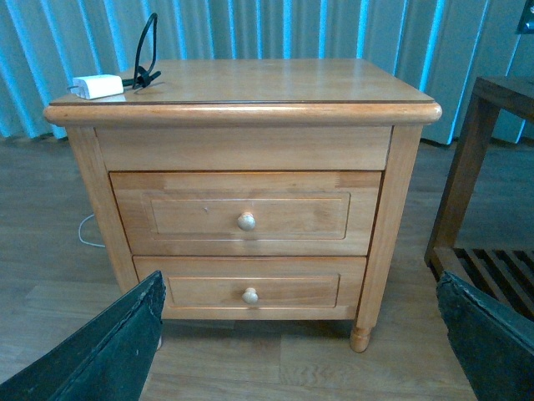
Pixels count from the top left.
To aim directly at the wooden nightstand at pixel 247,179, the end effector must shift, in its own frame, down.
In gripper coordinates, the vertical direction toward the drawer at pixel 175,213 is down.
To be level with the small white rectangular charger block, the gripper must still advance 33.7cm.
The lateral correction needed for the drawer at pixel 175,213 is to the left.
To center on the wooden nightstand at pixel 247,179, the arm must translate left.
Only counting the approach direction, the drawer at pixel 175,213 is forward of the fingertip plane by 33.2cm.
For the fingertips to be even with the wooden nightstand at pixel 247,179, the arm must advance 32.9cm.
